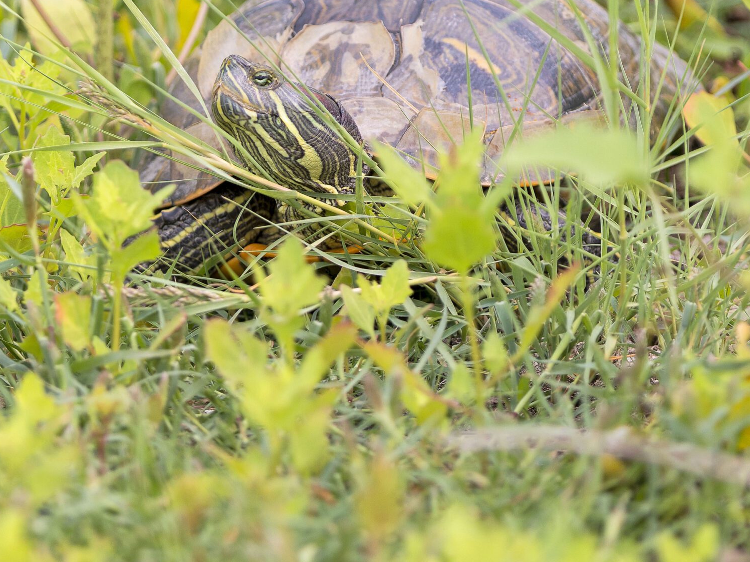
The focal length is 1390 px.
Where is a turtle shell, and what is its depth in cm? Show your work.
Position in the image: (419, 51)
Opposite edges: (176, 82), (684, 63)
Size in pixels = √((684 − 176)² + (82 − 63)²) = 508 px
Real size ≈ 19.0 cm
Distance from the camera = focal length × real size / size in pixels = 1390 × 19.0 / 508 = 52.0 cm
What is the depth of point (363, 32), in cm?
51.9
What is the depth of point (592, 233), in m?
0.421
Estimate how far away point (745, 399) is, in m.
0.332
